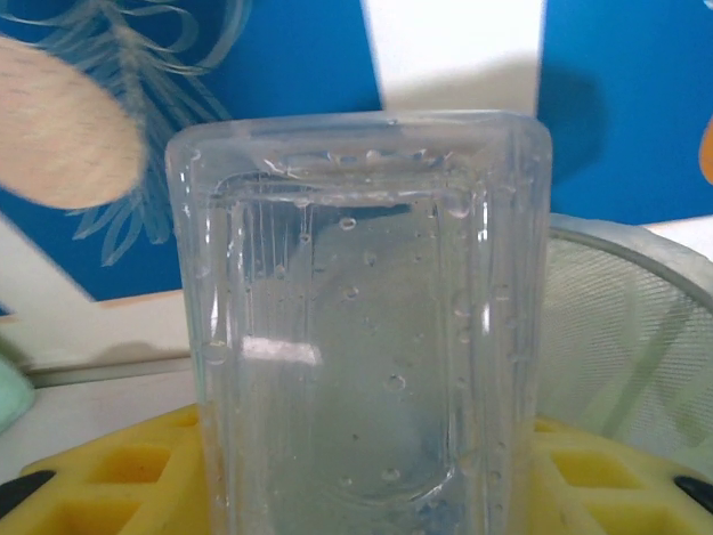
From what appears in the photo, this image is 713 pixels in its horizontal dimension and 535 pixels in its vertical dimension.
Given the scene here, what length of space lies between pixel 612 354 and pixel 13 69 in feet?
1.650

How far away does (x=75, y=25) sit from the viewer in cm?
32.4

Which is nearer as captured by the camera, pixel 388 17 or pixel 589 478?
pixel 589 478

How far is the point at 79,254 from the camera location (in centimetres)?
51.0

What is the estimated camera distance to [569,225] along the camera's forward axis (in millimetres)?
291

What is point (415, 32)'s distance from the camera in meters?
0.326

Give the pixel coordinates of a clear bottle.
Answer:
[359, 333]

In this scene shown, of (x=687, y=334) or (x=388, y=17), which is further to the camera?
(x=388, y=17)

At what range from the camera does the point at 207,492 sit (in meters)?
0.062

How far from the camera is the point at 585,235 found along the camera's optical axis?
0.283 meters

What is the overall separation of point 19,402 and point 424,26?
28.16 inches

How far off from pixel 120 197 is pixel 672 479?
486mm

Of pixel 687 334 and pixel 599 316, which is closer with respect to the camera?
pixel 687 334

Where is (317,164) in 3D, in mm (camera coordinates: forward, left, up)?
(69, 6, 16)

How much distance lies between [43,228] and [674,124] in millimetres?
624

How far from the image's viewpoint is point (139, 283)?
547 millimetres

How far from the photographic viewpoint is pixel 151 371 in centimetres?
65.5

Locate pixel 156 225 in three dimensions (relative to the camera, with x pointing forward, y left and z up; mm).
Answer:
(474, 212, 45)
